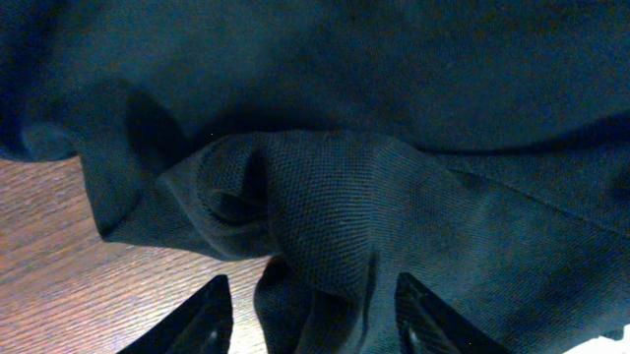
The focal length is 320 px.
(1) Determine whether the gripper is lined up with the black soft-fabric garment at x=479, y=161 to a tolerance of 30 mm. Format: JSON
Solution: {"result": false}
(2) Would the black soft-fabric garment at x=479, y=161 remain out ahead of the end effector after it moves 30 mm forward? Format: JSON
Solution: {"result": true}
